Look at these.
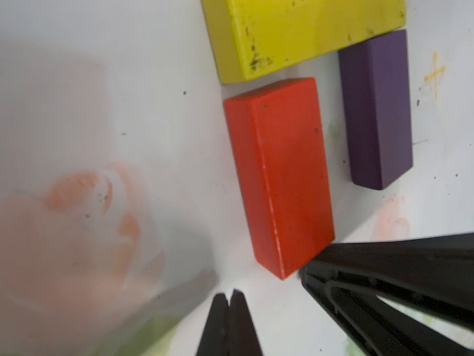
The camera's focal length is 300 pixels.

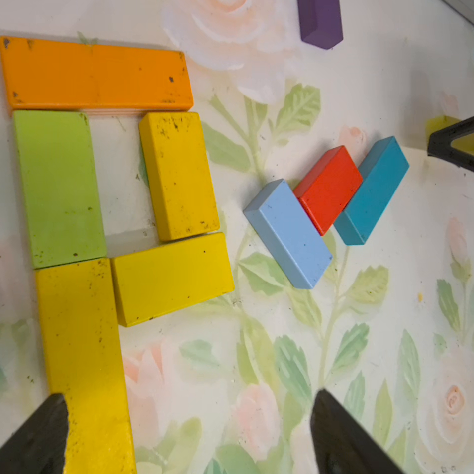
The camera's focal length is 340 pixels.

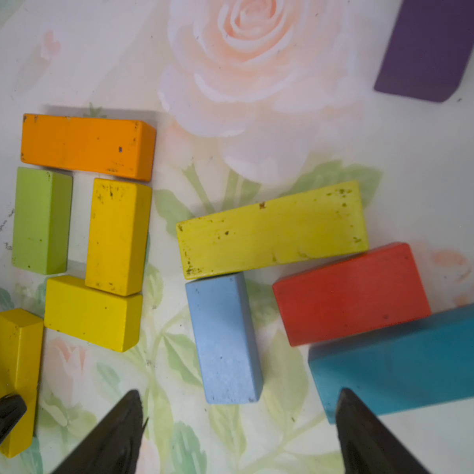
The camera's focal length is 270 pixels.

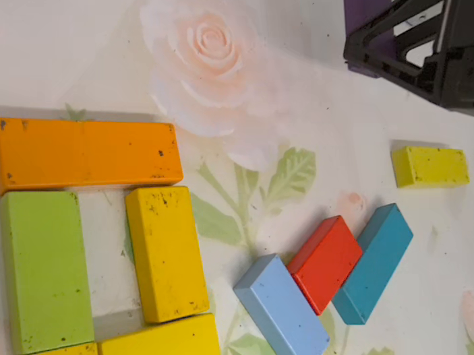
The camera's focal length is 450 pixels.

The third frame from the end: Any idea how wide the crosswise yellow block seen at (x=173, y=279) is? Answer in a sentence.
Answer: The span of the crosswise yellow block seen at (x=173, y=279) from edge to edge is 3.0 cm.
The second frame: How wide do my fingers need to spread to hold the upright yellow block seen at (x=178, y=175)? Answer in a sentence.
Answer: To grasp the upright yellow block seen at (x=178, y=175), the gripper must open about 3.2 cm.
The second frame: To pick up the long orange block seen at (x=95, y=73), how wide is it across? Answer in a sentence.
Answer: The span of the long orange block seen at (x=95, y=73) from edge to edge is 2.9 cm.
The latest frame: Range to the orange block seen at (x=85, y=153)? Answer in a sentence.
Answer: The orange block seen at (x=85, y=153) is at a depth of 20.1 cm.
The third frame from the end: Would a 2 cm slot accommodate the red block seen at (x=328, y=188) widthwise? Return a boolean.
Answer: false
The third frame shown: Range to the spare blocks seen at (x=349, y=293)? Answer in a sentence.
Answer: The photo places the spare blocks seen at (x=349, y=293) at a depth of 11.6 cm.
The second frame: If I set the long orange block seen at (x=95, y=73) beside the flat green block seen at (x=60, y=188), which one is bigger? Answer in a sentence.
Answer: Of the two objects, the long orange block seen at (x=95, y=73) and the flat green block seen at (x=60, y=188), the larger is the long orange block.
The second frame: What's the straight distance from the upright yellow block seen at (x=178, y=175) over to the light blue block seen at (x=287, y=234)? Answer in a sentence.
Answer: Taking depth into account, the upright yellow block seen at (x=178, y=175) and the light blue block seen at (x=287, y=234) are 7.6 cm apart.
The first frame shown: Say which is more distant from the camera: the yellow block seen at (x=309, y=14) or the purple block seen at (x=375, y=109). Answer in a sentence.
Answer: Comparing how far the yellow block seen at (x=309, y=14) and the purple block seen at (x=375, y=109) are from the camera, the farther is the purple block.
